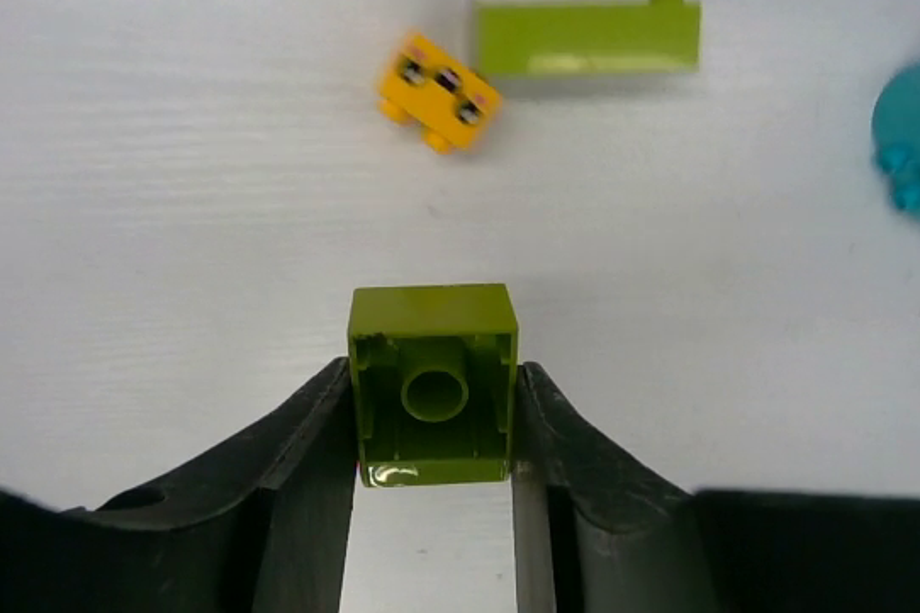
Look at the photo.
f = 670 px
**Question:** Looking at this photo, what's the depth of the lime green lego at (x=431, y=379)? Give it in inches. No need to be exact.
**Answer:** 5in

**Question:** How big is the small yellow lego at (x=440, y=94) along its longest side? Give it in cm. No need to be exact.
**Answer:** 3cm

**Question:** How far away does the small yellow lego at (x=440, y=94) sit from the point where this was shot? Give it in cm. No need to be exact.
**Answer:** 18cm

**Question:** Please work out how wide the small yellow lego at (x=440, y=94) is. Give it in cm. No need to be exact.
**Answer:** 2cm

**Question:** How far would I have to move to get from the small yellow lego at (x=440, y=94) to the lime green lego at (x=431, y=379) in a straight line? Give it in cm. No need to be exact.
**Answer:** 9cm

